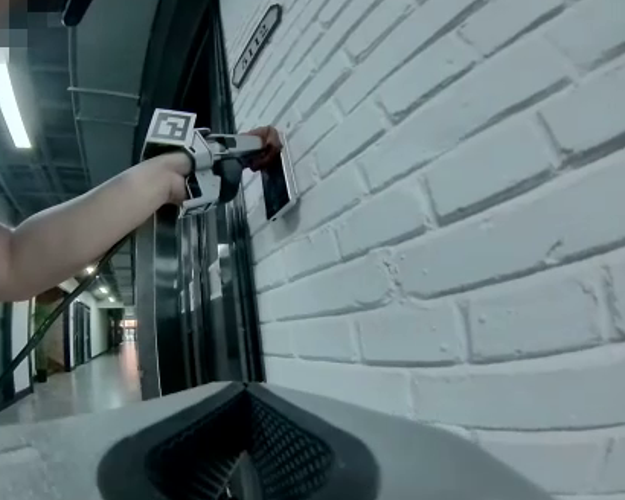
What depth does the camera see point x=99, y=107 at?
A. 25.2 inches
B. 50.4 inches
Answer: B.
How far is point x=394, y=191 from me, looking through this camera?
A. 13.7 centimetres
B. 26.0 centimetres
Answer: B.
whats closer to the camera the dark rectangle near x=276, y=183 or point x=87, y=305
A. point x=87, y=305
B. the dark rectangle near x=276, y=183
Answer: B.
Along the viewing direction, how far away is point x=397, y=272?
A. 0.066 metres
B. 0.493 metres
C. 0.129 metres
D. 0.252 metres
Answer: D.
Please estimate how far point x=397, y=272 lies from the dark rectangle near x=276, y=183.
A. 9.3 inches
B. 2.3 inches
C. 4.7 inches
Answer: A.
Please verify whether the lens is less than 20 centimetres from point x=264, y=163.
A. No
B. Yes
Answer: A.
